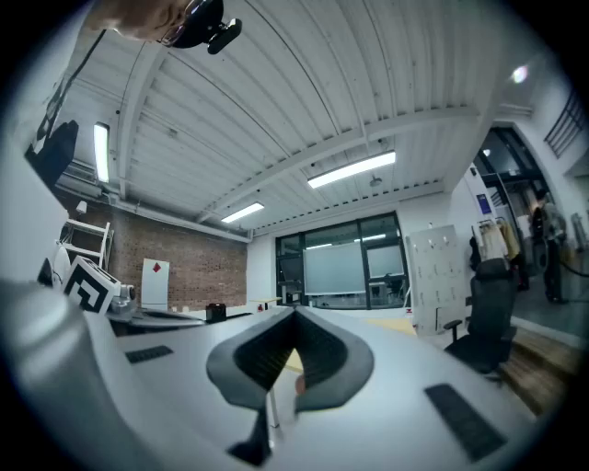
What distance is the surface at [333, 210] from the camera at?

327cm

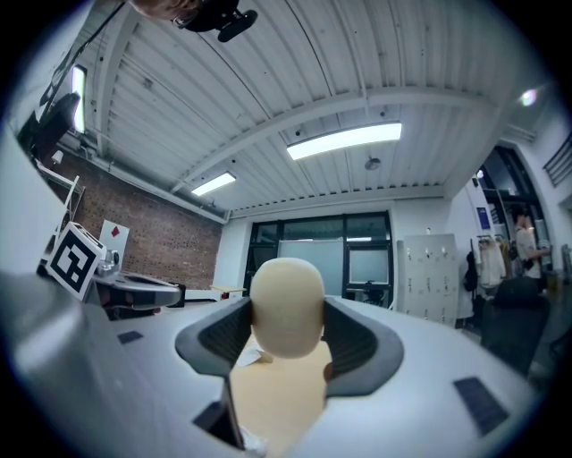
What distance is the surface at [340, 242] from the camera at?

274cm

